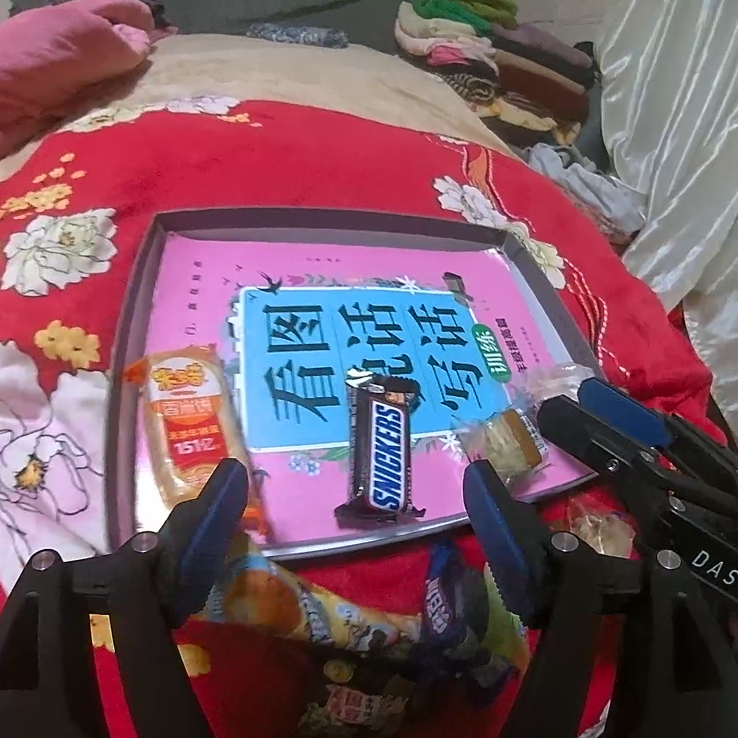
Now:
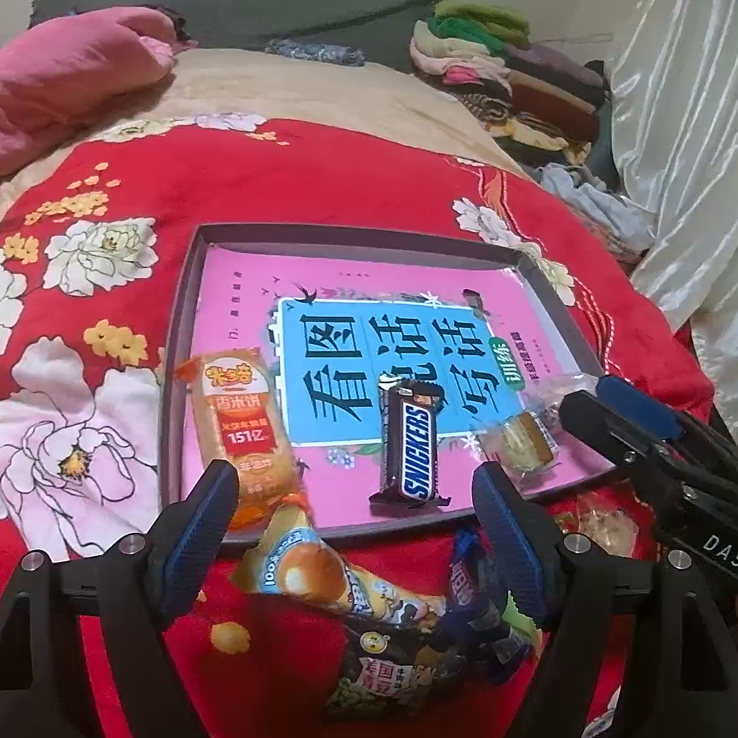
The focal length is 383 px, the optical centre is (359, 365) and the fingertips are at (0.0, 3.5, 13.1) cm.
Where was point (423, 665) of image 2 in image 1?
[393, 695]
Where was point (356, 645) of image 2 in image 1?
[319, 674]
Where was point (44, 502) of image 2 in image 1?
[0, 518]
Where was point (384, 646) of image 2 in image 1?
[351, 675]
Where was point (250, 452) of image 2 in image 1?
[199, 464]
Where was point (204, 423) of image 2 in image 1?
[153, 431]
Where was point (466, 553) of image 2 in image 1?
[443, 571]
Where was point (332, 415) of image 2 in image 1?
[295, 416]
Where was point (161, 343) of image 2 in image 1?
[113, 343]
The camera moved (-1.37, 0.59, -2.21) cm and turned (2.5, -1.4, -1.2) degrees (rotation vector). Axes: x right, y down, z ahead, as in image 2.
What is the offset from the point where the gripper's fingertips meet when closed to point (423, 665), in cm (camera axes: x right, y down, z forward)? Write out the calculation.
In image 1: (393, 695)
Lens distortion: too large to triangulate
Estimated depth: about 12.2 cm
Right of the camera: about 2.6 cm
Down from the camera: about 12.5 cm
Offset = (right, down, depth) - fingertips = (2.6, 12.5, 12.2) - (0.0, 3.5, 13.1) = (2.6, 9.0, -0.9) cm
Between the fingers? no
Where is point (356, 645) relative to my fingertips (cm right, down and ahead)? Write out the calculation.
In image 1: (319, 674)
Lens distortion: too large to triangulate
Estimated depth: about 13.2 cm
Right of the camera: about -0.2 cm
Down from the camera: about 12.0 cm
Offset = (right, down, depth) - fingertips = (-0.2, 12.0, 13.2) - (0.0, 3.5, 13.1) = (-0.2, 8.5, 0.1) cm
Between the fingers? no
